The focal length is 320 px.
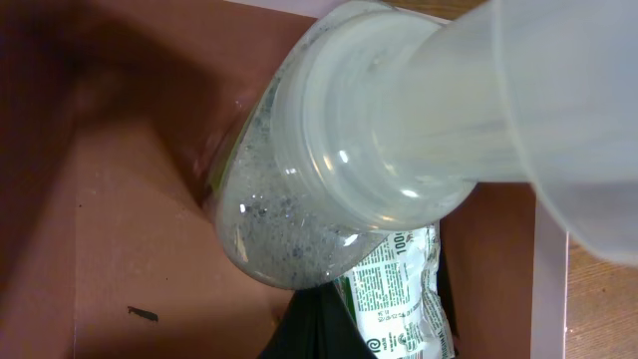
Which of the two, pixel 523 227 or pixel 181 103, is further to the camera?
pixel 181 103

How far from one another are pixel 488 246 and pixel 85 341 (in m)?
0.199

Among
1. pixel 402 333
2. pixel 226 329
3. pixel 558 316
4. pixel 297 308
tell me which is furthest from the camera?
pixel 226 329

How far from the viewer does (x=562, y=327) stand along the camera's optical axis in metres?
0.129

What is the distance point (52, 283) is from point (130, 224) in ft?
0.122

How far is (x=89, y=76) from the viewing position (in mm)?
147

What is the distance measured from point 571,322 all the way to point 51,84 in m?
0.381

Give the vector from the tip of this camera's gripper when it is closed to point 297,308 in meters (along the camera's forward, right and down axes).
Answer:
(-0.022, -0.004, -0.004)

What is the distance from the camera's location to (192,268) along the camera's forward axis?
0.166 m

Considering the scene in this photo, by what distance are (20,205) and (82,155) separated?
48mm

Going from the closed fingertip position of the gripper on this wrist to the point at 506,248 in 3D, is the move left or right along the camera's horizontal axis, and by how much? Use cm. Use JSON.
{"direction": "right", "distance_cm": 8.8}

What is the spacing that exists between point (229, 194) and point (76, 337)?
13.2 centimetres

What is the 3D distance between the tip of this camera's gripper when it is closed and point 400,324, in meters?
0.076

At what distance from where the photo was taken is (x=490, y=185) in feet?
0.512

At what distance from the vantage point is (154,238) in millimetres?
160

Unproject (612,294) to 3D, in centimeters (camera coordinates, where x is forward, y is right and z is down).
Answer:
(28.7, 26.2, 10.2)

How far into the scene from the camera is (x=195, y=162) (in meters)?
0.166

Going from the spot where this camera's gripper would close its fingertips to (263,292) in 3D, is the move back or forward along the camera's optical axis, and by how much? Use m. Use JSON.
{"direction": "forward", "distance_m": 0.084}

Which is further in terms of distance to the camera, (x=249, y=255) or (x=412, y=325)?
(x=412, y=325)

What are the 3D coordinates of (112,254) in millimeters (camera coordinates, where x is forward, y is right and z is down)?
(153, -99, 35)

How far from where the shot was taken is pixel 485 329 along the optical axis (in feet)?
0.534

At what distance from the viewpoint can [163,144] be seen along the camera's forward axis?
0.526 feet

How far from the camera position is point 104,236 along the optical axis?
0.152m

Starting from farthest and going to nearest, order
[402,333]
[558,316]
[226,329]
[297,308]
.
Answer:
1. [226,329]
2. [402,333]
3. [558,316]
4. [297,308]

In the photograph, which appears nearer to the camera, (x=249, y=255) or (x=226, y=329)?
(x=249, y=255)

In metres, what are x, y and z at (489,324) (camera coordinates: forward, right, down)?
(0.161, 0.085, 0.072)

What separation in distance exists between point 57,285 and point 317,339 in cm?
12.9
